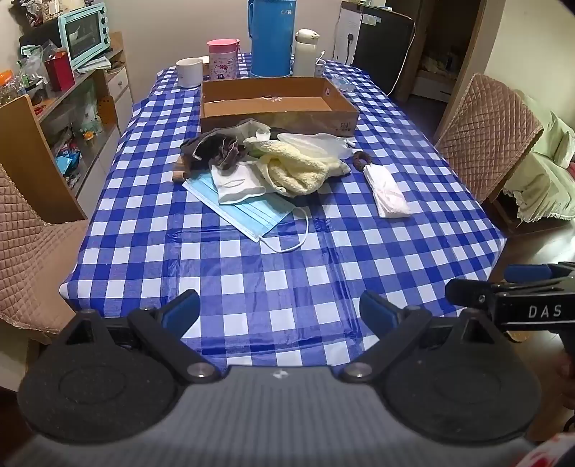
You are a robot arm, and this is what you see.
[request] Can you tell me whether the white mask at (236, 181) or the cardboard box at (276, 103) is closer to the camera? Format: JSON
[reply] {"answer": "white mask"}
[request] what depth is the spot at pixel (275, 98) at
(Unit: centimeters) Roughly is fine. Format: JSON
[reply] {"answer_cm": 67}
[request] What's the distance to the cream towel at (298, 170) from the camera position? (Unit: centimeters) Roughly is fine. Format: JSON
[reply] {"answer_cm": 38}
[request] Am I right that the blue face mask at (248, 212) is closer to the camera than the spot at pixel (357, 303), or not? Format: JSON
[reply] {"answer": false}
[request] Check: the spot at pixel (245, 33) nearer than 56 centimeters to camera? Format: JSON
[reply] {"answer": false}
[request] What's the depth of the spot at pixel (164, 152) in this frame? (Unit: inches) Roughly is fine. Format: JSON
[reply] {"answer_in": 19}
